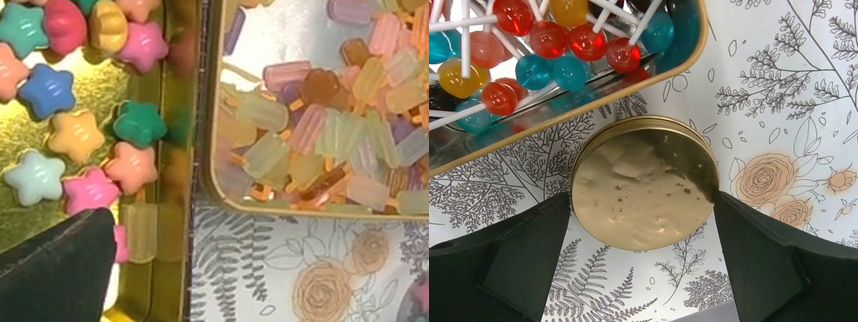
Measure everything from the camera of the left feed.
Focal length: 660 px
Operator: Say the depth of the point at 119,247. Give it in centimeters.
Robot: 30.1 centimetres
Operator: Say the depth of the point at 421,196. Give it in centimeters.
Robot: 37.8 centimetres
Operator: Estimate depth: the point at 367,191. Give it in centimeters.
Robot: 36.0 centimetres
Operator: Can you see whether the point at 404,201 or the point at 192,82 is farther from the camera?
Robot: the point at 404,201
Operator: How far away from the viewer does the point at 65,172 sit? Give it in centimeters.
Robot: 30.3 centimetres
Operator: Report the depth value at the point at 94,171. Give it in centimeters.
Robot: 30.1 centimetres
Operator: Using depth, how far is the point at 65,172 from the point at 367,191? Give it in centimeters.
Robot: 16.2 centimetres
